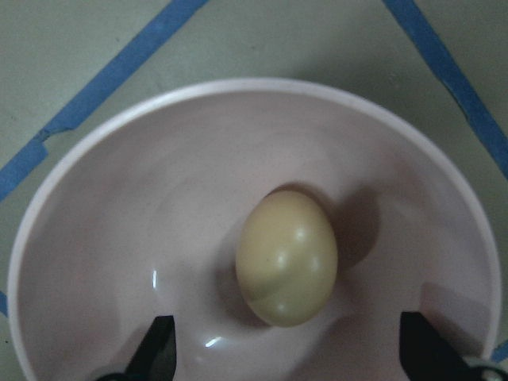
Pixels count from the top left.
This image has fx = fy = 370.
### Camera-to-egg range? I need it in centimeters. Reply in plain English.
I'd say 14.5 centimeters.

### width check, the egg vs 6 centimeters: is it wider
No

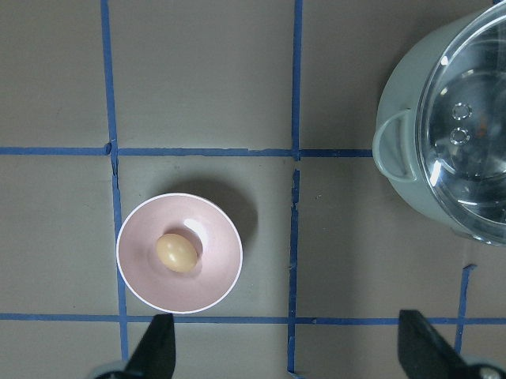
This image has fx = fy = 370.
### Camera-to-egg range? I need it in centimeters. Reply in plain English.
I'd say 47.8 centimeters.

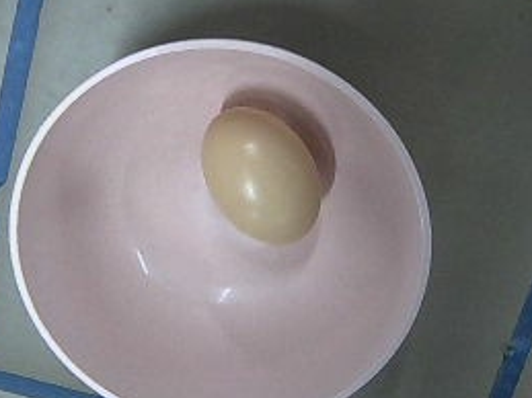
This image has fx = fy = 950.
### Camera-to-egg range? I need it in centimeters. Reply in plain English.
I'd say 36.4 centimeters.

